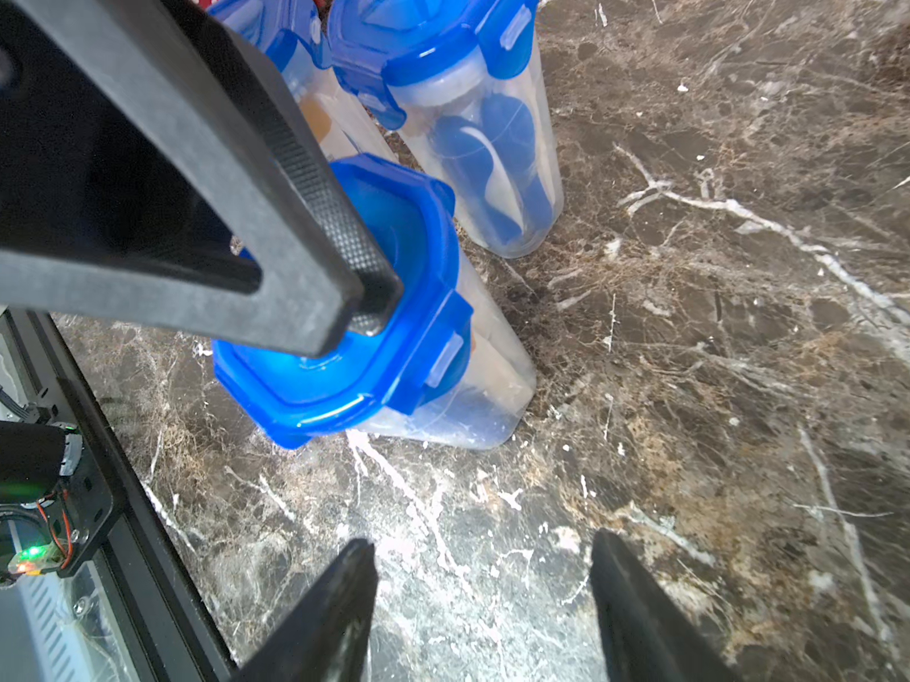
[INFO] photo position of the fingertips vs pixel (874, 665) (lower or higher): higher
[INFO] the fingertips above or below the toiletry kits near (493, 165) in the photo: below
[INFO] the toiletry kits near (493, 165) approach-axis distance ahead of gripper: 5.6 inches
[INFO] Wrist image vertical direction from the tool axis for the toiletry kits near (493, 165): up
